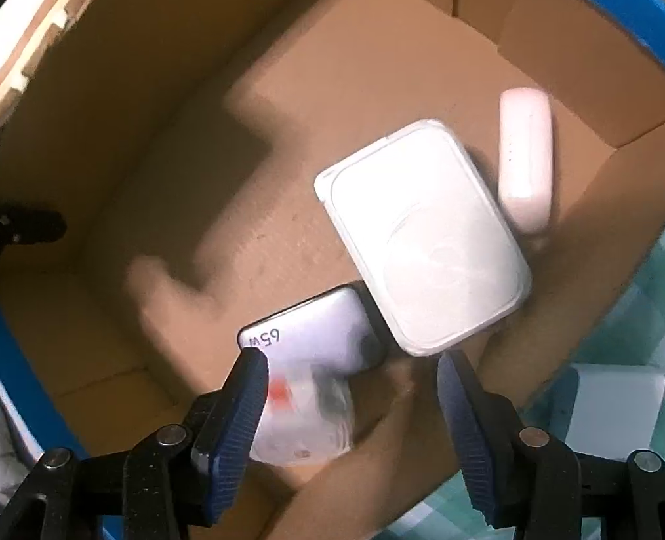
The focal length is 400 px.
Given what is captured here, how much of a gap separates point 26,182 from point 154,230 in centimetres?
9.2

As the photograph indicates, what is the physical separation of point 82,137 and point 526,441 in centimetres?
23.6

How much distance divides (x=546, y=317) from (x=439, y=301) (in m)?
0.043

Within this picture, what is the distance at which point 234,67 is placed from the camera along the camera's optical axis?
22.9cm

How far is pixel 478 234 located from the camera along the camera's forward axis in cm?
14.9

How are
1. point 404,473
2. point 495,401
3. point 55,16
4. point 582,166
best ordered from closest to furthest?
1. point 495,401
2. point 404,473
3. point 582,166
4. point 55,16

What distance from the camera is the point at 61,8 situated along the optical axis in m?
0.472

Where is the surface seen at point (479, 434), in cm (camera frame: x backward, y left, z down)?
(-7.7, -3.1, 3.5)

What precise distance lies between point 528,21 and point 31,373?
304 mm

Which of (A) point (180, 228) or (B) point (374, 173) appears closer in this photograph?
(B) point (374, 173)

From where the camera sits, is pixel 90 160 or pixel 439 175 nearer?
pixel 439 175

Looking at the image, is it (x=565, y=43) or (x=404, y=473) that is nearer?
(x=404, y=473)

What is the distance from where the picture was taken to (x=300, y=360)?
0.183 metres

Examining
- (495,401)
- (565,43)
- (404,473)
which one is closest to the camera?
(495,401)

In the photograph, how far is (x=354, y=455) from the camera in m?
0.194

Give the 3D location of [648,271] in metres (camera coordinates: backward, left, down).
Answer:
(-0.182, -0.182, 0.002)

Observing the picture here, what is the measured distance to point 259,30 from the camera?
22.6 centimetres

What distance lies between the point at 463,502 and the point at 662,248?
194mm

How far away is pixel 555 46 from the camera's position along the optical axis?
0.154 metres

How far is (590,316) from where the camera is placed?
9.6cm

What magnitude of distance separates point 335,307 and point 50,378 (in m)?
0.155

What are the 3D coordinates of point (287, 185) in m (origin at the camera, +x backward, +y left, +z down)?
(-0.223, 0.025, -0.047)

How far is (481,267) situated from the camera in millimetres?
149
